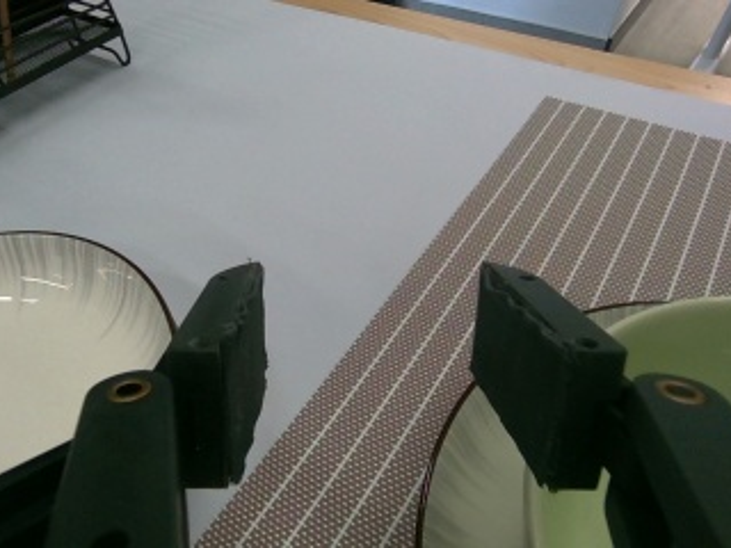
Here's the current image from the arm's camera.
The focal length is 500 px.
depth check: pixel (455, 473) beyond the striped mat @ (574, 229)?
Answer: No.
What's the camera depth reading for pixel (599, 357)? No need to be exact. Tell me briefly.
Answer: The estimated depth of pixel (599, 357) from the camera is 0.07 m.
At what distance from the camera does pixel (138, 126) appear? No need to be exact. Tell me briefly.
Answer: The distance between the lens and pixel (138, 126) is 0.32 m.
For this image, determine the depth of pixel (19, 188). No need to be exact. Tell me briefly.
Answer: Seen from the camera, pixel (19, 188) lies at a depth of 0.28 m.
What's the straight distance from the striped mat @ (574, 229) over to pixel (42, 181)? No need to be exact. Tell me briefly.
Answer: Straight-line distance, the striped mat @ (574, 229) to pixel (42, 181): 0.30 m.
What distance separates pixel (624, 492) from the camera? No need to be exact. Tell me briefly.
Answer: From where the picture was taken, pixel (624, 492) is about 0.07 m away.
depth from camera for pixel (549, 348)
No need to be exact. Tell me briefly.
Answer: From where the picture was taken, pixel (549, 348) is about 0.08 m away.
